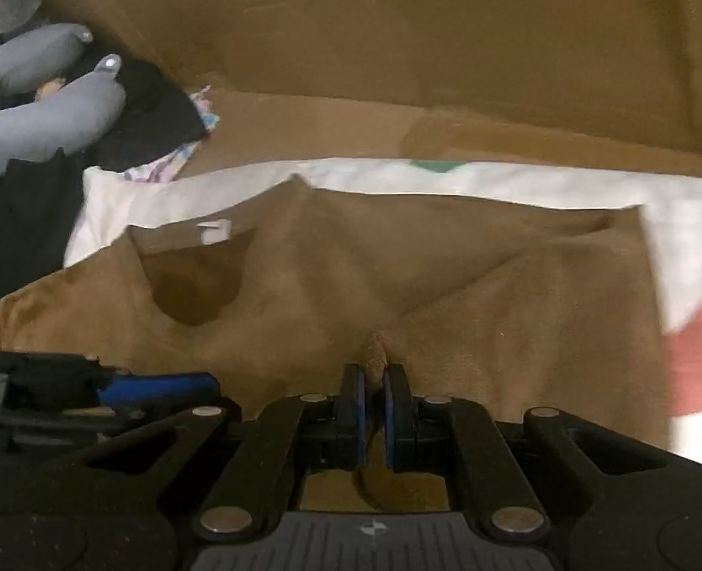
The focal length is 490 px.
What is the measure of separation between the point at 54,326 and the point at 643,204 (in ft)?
1.512

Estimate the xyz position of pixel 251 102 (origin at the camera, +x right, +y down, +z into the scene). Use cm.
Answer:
(-11.6, -21.0, 53.5)

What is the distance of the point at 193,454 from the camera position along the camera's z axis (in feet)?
0.238

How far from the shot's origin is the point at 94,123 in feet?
1.656

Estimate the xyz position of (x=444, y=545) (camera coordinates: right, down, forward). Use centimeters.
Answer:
(1.1, 3.3, 5.5)

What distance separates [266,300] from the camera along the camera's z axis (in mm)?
294

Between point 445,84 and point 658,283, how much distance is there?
8.87 inches

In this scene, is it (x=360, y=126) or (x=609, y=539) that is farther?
(x=360, y=126)

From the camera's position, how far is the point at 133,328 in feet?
1.142

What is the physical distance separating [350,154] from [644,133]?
230mm

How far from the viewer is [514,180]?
27.7cm

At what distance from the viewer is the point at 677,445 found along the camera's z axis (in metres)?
0.163

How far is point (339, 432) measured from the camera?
95 millimetres

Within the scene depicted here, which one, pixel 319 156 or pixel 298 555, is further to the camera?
pixel 319 156

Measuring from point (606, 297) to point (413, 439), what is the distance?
0.505ft

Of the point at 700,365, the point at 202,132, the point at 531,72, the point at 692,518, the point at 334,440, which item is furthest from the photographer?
the point at 202,132

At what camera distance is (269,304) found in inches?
11.50

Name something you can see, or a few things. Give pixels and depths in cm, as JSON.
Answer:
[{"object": "grey neck pillow", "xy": [28, 114], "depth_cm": 46.3}]
